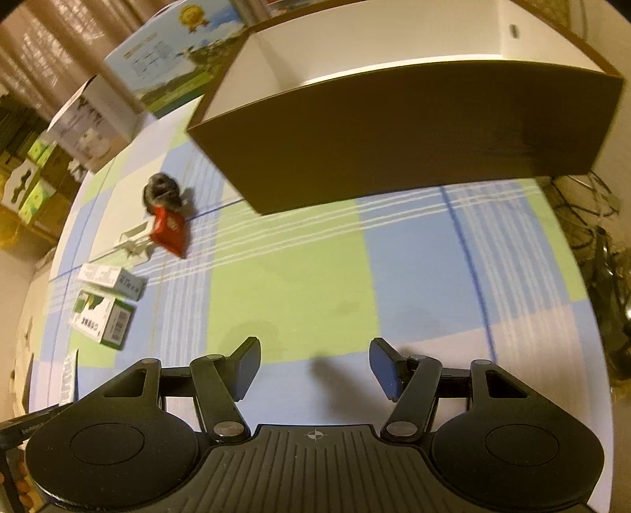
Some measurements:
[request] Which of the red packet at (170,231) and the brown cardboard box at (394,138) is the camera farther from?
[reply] red packet
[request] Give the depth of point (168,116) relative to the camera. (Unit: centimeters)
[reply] 50.1
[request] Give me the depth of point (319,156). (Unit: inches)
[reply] 8.3
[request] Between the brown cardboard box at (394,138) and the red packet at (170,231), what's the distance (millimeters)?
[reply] 241
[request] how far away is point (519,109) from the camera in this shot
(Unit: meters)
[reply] 0.142
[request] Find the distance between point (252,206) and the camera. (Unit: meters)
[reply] 0.273
